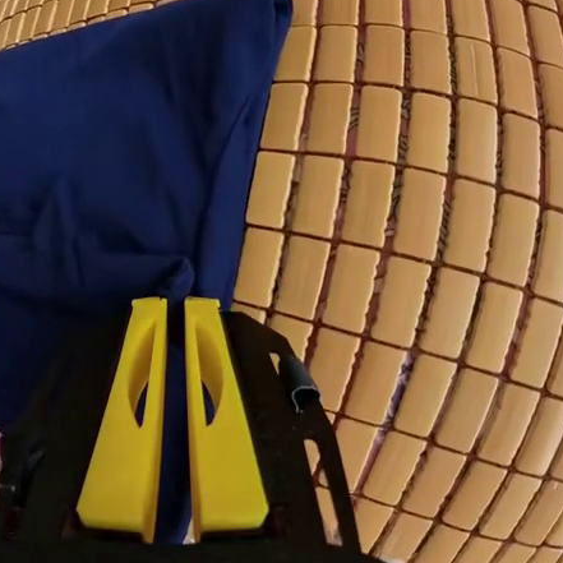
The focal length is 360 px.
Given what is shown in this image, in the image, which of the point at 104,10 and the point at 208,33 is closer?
the point at 208,33

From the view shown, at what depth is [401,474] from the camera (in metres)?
0.159

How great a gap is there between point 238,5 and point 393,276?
0.500 ft

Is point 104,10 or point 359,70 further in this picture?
point 104,10

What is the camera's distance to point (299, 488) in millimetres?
64

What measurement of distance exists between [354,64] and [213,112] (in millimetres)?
75

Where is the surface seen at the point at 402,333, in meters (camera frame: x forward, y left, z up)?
(0.158, -0.055, -0.022)

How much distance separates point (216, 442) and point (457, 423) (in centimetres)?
13.2

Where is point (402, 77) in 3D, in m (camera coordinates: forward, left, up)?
(0.157, -0.063, 0.095)

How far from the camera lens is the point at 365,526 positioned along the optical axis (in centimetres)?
16.1

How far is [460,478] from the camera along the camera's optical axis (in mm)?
153

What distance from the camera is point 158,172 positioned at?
17.3 cm

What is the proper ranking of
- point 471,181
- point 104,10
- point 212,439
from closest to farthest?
1. point 212,439
2. point 471,181
3. point 104,10

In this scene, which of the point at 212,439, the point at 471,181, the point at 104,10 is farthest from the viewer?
the point at 104,10

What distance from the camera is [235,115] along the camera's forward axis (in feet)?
0.530

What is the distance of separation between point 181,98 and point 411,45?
0.122 metres

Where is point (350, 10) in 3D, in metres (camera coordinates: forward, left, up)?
(0.163, -0.046, 0.141)

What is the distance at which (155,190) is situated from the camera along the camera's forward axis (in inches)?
6.82

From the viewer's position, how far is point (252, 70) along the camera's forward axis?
0.523 ft

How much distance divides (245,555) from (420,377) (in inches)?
5.14

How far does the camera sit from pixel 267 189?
17.3 centimetres

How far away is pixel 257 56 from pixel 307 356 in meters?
0.146
